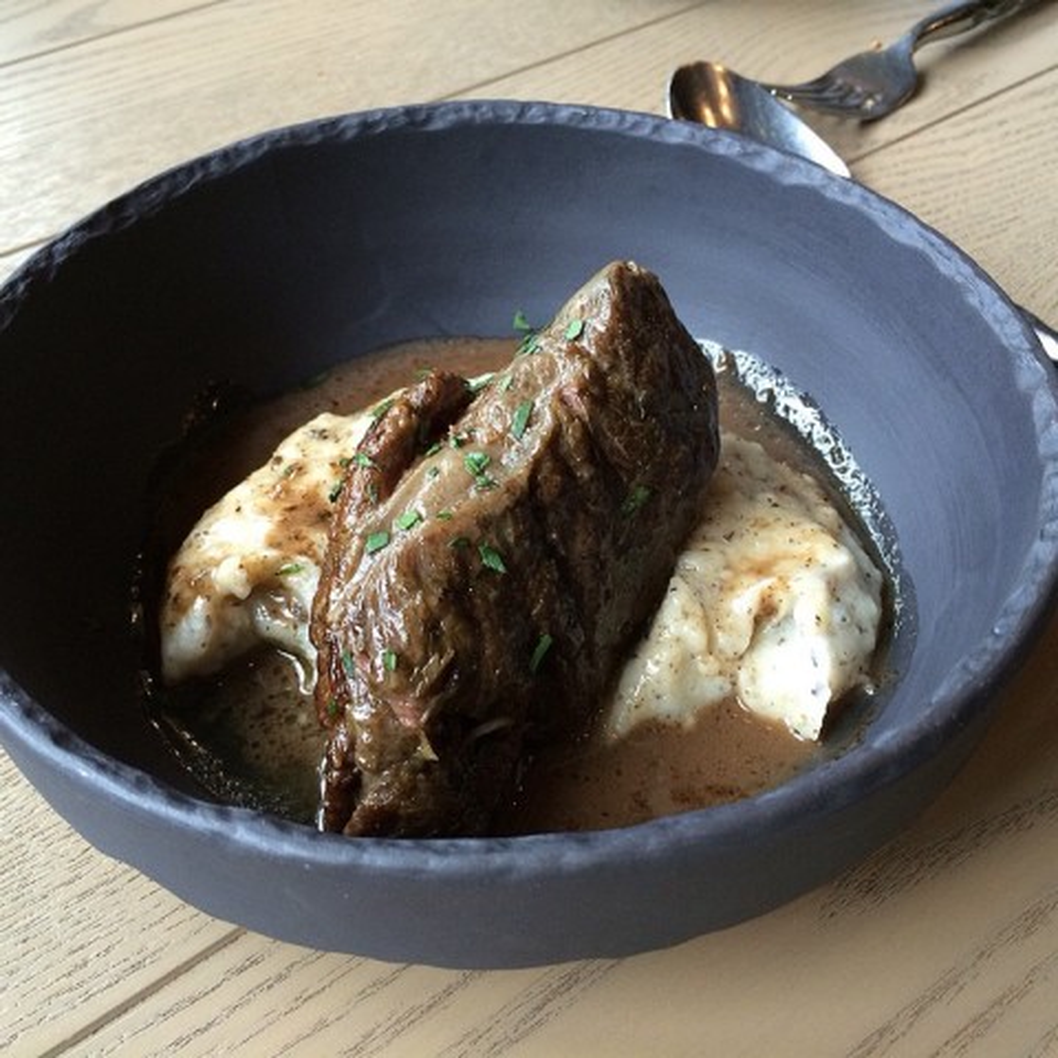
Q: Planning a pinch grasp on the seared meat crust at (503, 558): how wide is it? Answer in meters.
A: To grasp the seared meat crust at (503, 558), the gripper must open about 0.056 meters.
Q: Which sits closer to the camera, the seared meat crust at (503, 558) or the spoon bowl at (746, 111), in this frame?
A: Between the seared meat crust at (503, 558) and the spoon bowl at (746, 111), the one more in the foreground is the seared meat crust.
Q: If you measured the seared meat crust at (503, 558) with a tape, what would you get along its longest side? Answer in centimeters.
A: At full length, the seared meat crust at (503, 558) measures close to 10.5 centimeters.
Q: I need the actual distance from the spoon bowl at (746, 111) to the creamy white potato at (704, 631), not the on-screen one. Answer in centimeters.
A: Measured in 3D, the distance from the spoon bowl at (746, 111) to the creamy white potato at (704, 631) is 17.8 centimeters.
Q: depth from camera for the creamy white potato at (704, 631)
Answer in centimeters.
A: The camera is separated from the creamy white potato at (704, 631) by 38.2 centimeters.
